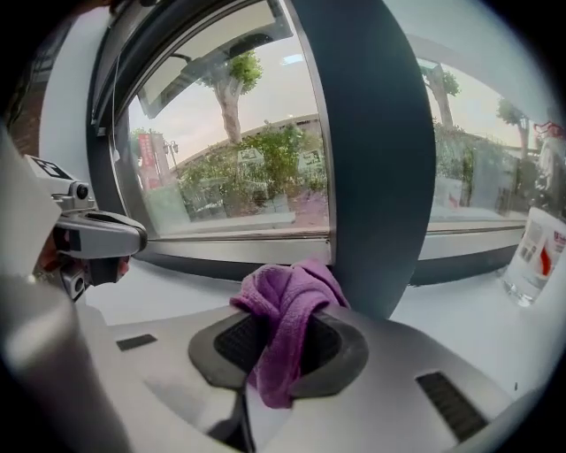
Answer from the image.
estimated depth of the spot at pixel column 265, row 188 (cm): 25
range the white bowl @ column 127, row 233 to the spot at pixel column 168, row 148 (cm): not visible
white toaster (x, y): no white toaster visible
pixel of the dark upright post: column 381, row 151
